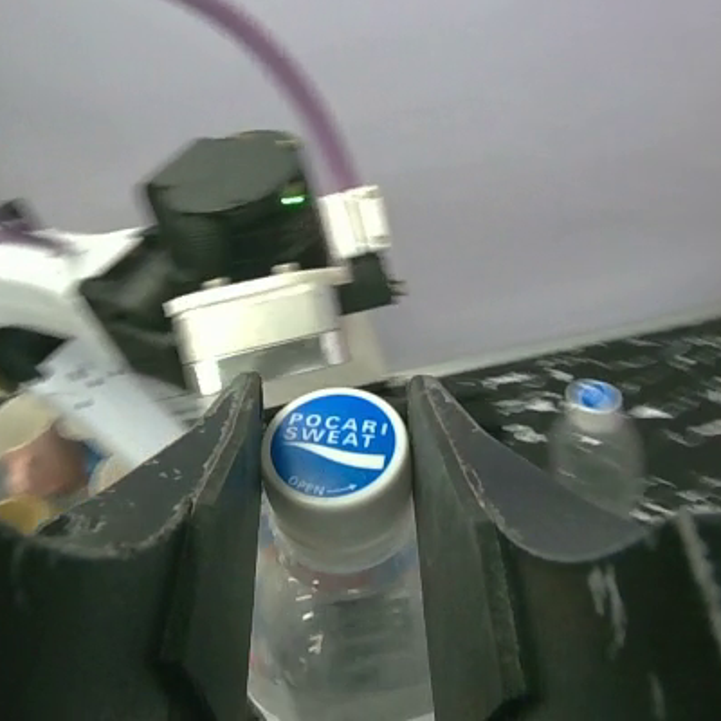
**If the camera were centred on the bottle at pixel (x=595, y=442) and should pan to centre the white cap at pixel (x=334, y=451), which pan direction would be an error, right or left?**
right

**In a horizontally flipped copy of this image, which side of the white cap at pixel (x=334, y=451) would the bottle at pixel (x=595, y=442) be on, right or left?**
left

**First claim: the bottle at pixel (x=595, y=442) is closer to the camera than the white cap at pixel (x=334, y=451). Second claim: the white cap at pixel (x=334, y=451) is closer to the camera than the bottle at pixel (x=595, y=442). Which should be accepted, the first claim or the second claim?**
the second claim

